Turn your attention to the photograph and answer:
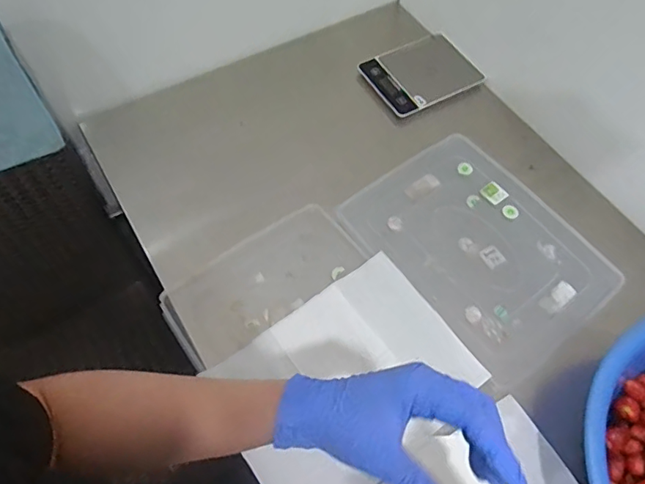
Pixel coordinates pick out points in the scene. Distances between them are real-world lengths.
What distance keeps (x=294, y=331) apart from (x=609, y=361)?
0.372 m

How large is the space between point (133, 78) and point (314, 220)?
411mm

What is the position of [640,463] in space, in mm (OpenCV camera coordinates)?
(354, 246, 565)

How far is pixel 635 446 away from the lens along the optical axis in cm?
58.8

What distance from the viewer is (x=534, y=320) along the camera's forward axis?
703 millimetres

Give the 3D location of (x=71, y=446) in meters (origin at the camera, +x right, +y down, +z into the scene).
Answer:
(-0.173, 0.141, 0.350)

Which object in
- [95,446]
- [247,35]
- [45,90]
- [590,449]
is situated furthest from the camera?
[247,35]

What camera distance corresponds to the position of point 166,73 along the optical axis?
2.944 feet

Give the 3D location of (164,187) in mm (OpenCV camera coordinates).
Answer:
(-253, -87, 813)

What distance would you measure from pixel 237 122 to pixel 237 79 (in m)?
0.089

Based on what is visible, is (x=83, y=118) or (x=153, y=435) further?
(x=83, y=118)

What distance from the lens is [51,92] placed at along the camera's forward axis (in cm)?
80.3

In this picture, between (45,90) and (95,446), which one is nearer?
(95,446)

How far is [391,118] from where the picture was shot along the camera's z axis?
0.859 metres

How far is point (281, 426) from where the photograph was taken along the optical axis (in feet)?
1.123

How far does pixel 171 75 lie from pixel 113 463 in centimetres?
71.9

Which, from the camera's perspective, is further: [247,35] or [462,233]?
[247,35]

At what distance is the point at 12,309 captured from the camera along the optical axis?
748 millimetres

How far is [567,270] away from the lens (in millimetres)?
740

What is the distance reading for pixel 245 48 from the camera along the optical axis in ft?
3.039

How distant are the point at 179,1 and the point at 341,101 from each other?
0.294 meters

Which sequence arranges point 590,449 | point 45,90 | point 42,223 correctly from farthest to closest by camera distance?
1. point 45,90
2. point 42,223
3. point 590,449

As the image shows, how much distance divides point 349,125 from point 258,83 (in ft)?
0.622
